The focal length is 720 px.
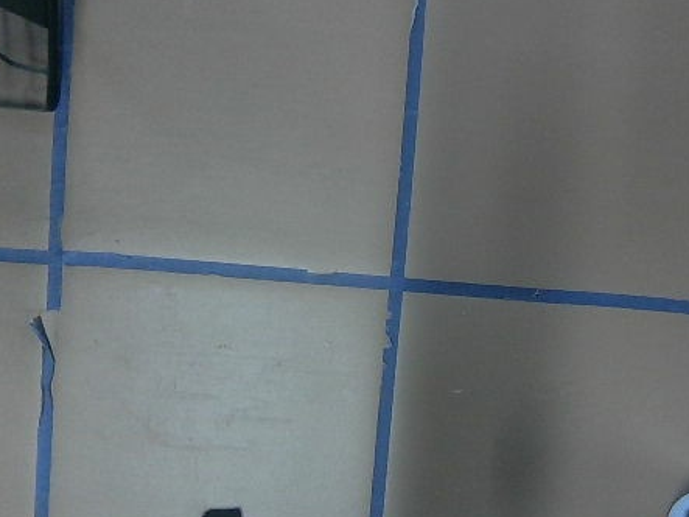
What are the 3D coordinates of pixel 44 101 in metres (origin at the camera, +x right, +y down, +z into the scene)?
(-0.206, -0.108, 0.516)

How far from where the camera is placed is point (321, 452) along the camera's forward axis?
525 mm

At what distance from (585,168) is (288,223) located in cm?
21.5

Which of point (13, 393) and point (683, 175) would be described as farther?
point (13, 393)

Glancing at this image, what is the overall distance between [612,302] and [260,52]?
12.05 inches

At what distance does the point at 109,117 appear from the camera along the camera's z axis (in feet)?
1.696

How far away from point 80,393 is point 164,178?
16.5 centimetres

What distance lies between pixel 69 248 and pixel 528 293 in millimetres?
327

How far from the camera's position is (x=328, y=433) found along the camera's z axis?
524mm

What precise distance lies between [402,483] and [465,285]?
0.499 feet

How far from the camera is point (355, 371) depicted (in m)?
0.520

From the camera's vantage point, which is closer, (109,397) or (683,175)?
(683,175)

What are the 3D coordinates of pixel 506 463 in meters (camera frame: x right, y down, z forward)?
(0.118, 0.150, 0.518)

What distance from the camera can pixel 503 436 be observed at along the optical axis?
51.7cm

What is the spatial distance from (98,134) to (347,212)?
0.594ft

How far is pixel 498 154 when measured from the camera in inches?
19.81

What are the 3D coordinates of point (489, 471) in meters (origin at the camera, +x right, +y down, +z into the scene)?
(0.106, 0.156, 0.519)

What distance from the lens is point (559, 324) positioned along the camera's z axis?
0.509 meters

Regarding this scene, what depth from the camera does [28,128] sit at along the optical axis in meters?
0.520

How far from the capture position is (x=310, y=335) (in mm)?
520
